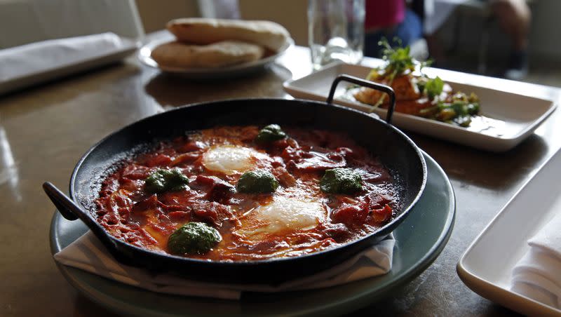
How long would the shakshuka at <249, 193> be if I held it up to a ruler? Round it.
Maybe 0.22 m.

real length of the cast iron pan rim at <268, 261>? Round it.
I make the cast iron pan rim at <268, 261> about 0.21 m.

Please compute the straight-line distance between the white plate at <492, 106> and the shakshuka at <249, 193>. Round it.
Roughly 0.29 m.

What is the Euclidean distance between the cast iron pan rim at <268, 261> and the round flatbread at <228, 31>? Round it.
Approximately 0.50 m.

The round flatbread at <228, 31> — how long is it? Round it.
It measures roughly 0.15 m.

